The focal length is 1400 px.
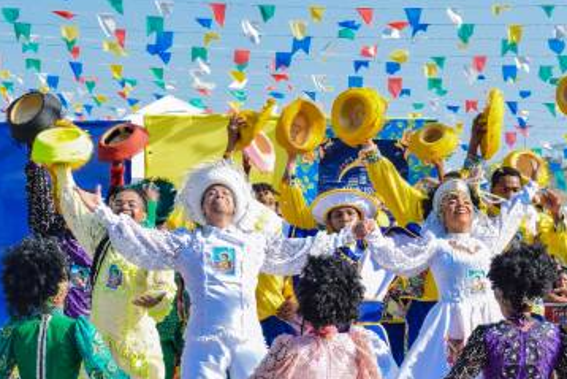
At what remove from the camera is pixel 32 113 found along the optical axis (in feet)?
28.6

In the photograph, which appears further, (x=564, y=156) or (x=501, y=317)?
(x=564, y=156)

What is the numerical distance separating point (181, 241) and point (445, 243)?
1678 mm

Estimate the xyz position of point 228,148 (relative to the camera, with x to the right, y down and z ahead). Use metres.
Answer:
(-0.34, -0.26, 8.75)

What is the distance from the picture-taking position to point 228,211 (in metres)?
7.84

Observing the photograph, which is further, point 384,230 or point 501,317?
point 384,230

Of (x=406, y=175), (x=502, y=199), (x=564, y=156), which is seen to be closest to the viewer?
(x=502, y=199)

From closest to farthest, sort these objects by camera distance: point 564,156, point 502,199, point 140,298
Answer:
point 140,298, point 502,199, point 564,156

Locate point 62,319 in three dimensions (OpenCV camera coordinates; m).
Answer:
(-0.98, 0.58, 6.28)

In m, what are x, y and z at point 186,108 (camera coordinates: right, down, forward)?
(-1.09, -0.90, 15.74)

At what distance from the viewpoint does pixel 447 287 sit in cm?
829

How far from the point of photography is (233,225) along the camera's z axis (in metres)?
7.93

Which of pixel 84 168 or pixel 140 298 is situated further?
pixel 84 168

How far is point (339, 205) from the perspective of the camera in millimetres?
9306

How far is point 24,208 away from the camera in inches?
586

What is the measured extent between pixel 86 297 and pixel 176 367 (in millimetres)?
733

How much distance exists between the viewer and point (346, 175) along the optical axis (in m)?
13.8

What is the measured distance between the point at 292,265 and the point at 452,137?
2.48 meters

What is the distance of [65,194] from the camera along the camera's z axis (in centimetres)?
779

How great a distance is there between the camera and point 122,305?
790 centimetres

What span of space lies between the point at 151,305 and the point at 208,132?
6066 millimetres

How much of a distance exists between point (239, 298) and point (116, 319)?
78 cm

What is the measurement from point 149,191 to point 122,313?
877 millimetres
